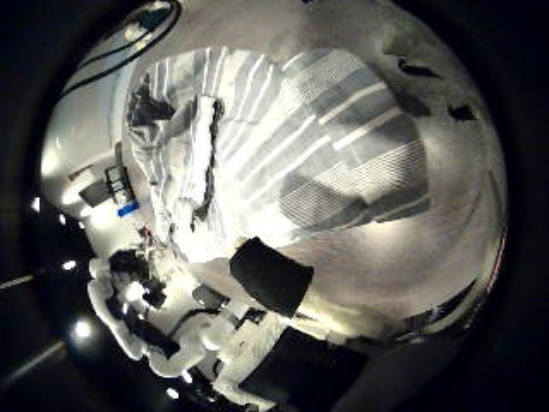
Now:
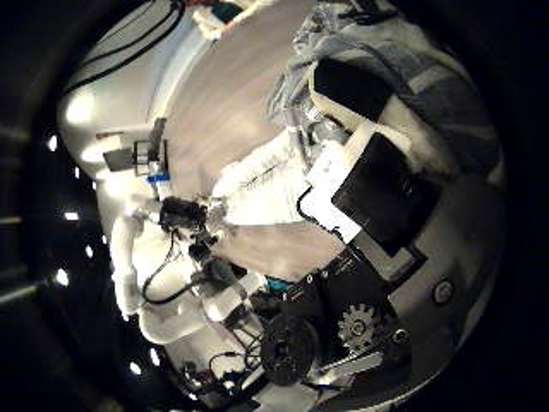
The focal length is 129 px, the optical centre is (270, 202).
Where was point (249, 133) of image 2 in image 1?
hidden
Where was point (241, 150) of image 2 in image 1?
hidden
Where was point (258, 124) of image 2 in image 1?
hidden
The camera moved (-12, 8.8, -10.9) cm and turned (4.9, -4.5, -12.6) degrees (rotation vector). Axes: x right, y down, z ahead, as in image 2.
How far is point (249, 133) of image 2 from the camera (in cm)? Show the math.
Match in image 1: hidden, so can't triangulate
Depth ≈ 36.1 cm
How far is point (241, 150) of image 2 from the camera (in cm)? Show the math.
Match in image 1: hidden, so can't triangulate
Depth ≈ 39.6 cm
